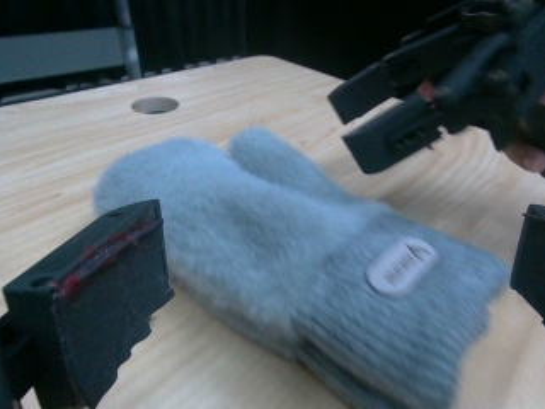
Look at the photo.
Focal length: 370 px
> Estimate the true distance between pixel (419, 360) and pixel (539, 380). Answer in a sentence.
The segment joining pixel (419, 360) and pixel (539, 380) has a length of 9.5 cm.
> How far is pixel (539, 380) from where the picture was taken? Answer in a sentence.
In this image, the depth of pixel (539, 380) is roughly 16.8 cm.
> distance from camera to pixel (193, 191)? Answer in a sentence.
Pixel (193, 191) sits 19.1 cm from the camera.
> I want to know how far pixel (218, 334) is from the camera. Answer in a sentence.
The photo places pixel (218, 334) at a depth of 19.0 cm.
